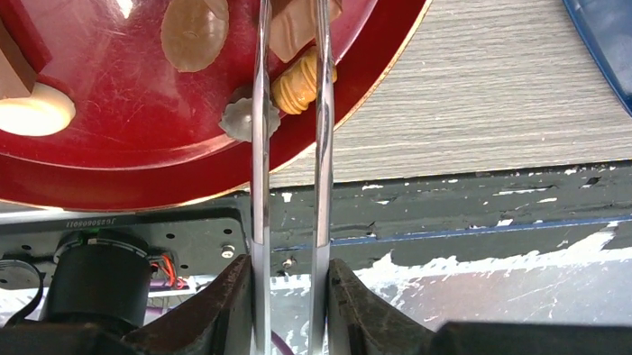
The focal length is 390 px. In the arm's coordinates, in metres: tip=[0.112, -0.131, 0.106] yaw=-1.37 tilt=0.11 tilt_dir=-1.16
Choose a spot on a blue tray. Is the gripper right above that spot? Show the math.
Blue tray: pixel (627, 26)
Spot straight below the gripper: (272, 135)
Gap right in the picture ~ 0.173 m
Gap up in the picture ~ 0.046 m
Picture right, in the arm's axes = (cos(yaw), sin(yaw)) = (cos(-1.37), sin(-1.37)) = (0.199, -0.980)
Picture up, in the arm's axes = (-sin(yaw), cos(yaw)) = (0.980, 0.199)
Move = gap right * picture right + gap up * picture up = 0.173 * (0.199, -0.980) + 0.046 * (0.980, 0.199) = (0.080, -0.160) m
Target = tip + move = (0.112, -0.131) + (0.080, -0.160) = (0.192, -0.291) m
Length of the move = sqrt(0.080**2 + (-0.160)**2) = 0.179 m
Lined up (within 0.02 m)? 0.179 >= 0.02, so no
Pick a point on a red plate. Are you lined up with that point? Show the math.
Red plate: pixel (143, 154)
Spot straight below the gripper: (272, 135)
Gap right in the picture ~ -0.073 m
Gap up in the picture ~ -0.020 m
Picture right, in the arm's axes = (cos(yaw), sin(yaw)) = (cos(-1.37), sin(-1.37)) = (0.199, -0.980)
Picture up, in the arm's axes = (-sin(yaw), cos(yaw)) = (0.980, 0.199)
Move = gap right * picture right + gap up * picture up = -0.073 * (0.199, -0.980) + (-0.020) * (0.980, 0.199) = (-0.034, 0.068) m
Target = tip + move = (0.112, -0.131) + (-0.034, 0.068) = (0.078, -0.063) m
Length of the move = sqrt((-0.034)**2 + 0.068**2) = 0.076 m
Lined up (within 0.02 m)? 0.076 >= 0.02, so no
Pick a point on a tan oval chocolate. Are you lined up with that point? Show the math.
Tan oval chocolate: pixel (194, 26)
Spot straight below the gripper: (272, 135)
Gap right in the picture ~ -0.029 m
Gap up in the picture ~ 0.060 m
Picture right, in the arm's axes = (cos(yaw), sin(yaw)) = (cos(-1.37), sin(-1.37)) = (0.199, -0.980)
Picture up, in the arm's axes = (-sin(yaw), cos(yaw)) = (0.980, 0.199)
Move = gap right * picture right + gap up * picture up = -0.029 * (0.199, -0.980) + 0.060 * (0.980, 0.199) = (0.053, 0.040) m
Target = tip + move = (0.112, -0.131) + (0.053, 0.040) = (0.165, -0.091) m
Length of the move = sqrt(0.053**2 + 0.040**2) = 0.066 m
Lined up (within 0.02 m)? 0.066 >= 0.02, so no
